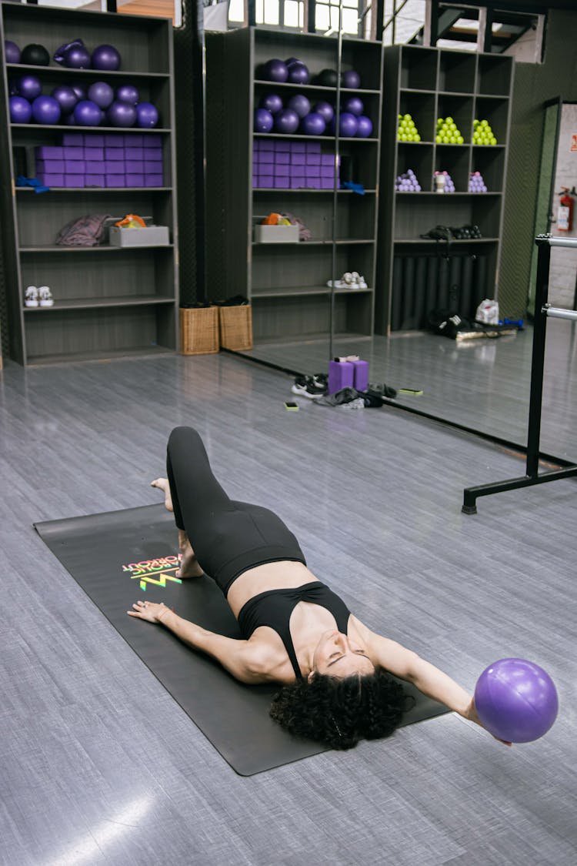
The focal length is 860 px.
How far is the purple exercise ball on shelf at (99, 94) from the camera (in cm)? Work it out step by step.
Opposite edges: (102, 81), (102, 109)
Real size ≈ 19.9 cm
Size in pixels = 109 - 81 = 28 px
Distance = focal length × real size / size in pixels = 860 × 19.9 / 28 = 611.2 cm
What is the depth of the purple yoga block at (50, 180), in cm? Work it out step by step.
Opposite edges: (37, 177), (64, 177)
Real size ≈ 19.9 cm
Size in pixels = 64 - 37 = 27 px
Distance = focal length × real size / size in pixels = 860 × 19.9 / 27 = 633.9 cm
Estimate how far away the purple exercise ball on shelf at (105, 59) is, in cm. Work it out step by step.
Opposite edges: (91, 58), (120, 58)
Real size ≈ 21.3 cm
Size in pixels = 120 - 91 = 29 px
Distance = focal length × real size / size in pixels = 860 × 21.3 / 29 = 631.7 cm
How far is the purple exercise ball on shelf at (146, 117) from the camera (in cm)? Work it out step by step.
Opposite edges: (147, 102), (147, 129)
Real size ≈ 20.0 cm
Size in pixels = 129 - 102 = 27 px
Distance = focal length × real size / size in pixels = 860 × 20.0 / 27 = 637.0 cm
